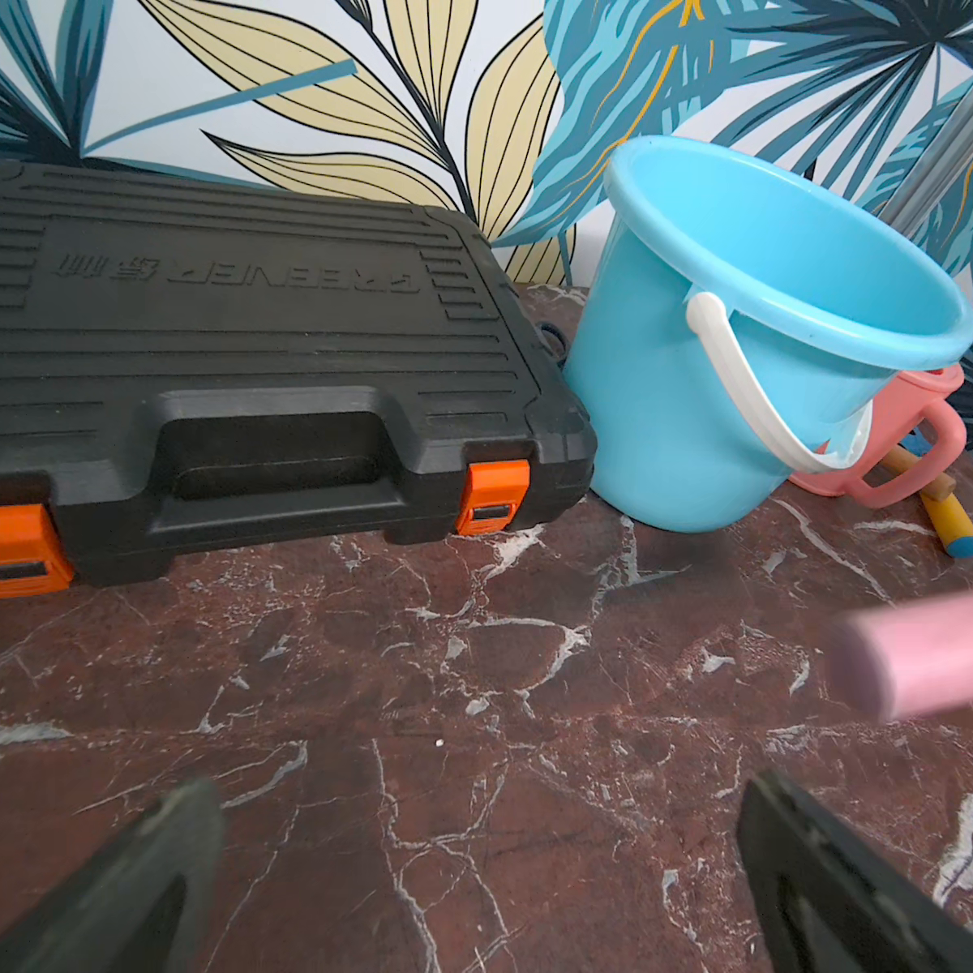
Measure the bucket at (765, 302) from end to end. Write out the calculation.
True span ≈ 23.0 cm
Opposite edges: (733, 522), (806, 181)
Apparent span = sqrt((806 - 733)^2 + (522 - 181)^2) = 349 px
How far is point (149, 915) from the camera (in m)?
0.077
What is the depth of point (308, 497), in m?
0.277
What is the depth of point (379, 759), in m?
0.256
